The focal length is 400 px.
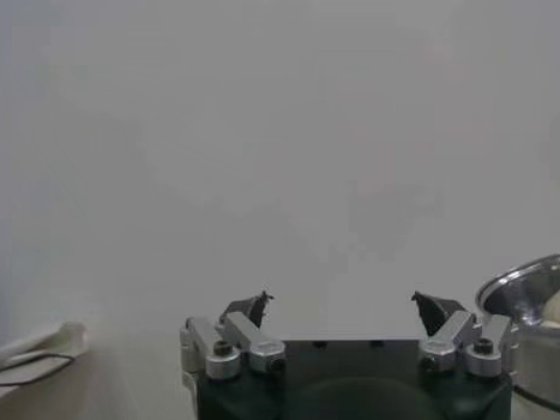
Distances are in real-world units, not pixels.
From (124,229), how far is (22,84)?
32.5 cm

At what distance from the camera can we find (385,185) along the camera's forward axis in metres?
0.678

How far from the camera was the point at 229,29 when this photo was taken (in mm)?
713

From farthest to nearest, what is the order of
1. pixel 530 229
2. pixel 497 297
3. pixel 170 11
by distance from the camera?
pixel 170 11 > pixel 530 229 > pixel 497 297

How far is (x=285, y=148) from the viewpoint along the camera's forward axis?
70.4 centimetres

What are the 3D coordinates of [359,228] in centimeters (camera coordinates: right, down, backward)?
(14.1, 3.3, -68.7)

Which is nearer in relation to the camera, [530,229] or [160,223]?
[530,229]

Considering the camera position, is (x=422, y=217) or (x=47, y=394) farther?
(x=47, y=394)

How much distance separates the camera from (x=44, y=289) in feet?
2.570

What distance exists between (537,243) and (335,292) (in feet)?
1.192

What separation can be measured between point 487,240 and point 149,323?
0.628 meters

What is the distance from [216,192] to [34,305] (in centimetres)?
41.1

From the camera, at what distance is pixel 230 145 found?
719 millimetres

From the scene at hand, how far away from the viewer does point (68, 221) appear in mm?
771

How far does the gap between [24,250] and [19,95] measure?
0.285 metres

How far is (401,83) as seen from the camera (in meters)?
0.671

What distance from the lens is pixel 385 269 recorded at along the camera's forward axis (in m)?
0.681

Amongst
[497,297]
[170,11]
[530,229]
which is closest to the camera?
[497,297]

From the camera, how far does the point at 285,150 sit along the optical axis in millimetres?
704

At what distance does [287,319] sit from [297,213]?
0.633ft

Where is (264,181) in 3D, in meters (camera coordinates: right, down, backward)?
(-0.026, -0.050, -0.711)

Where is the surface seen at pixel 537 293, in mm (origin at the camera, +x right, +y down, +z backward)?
(324, 105, -460)
